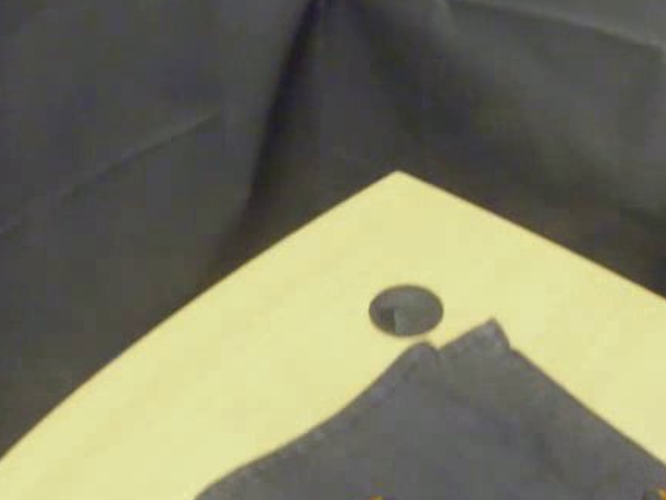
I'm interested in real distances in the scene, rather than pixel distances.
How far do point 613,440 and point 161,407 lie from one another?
13.31 inches

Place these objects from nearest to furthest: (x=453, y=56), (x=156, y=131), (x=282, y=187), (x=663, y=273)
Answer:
1. (x=663, y=273)
2. (x=453, y=56)
3. (x=156, y=131)
4. (x=282, y=187)

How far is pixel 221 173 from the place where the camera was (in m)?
1.051

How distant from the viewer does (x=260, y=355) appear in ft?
1.273

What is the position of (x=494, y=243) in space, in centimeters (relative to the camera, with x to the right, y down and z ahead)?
(15.3, -0.8, 45.8)

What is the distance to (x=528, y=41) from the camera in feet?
1.868

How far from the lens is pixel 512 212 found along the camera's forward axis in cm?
68.5

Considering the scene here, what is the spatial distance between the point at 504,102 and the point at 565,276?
1.136ft

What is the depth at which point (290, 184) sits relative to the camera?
3.931ft

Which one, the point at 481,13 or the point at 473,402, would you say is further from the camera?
the point at 481,13

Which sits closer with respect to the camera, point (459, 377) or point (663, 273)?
point (459, 377)

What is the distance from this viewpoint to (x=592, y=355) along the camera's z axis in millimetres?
334

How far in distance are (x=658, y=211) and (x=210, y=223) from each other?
0.877 meters

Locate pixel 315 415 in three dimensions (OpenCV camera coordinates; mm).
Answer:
(-18, 128, 336)

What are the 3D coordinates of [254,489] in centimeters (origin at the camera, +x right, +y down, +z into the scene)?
(-6.4, 17.0, 29.2)

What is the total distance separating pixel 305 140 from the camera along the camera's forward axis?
1.130 meters

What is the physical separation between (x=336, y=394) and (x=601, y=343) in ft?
0.693

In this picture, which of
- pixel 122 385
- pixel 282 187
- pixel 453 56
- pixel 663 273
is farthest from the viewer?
pixel 282 187

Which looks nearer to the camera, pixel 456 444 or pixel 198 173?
pixel 456 444

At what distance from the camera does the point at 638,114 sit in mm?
470

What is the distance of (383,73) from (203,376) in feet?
2.220

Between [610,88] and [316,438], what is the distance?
0.519 m

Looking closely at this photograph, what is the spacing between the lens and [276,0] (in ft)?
2.990
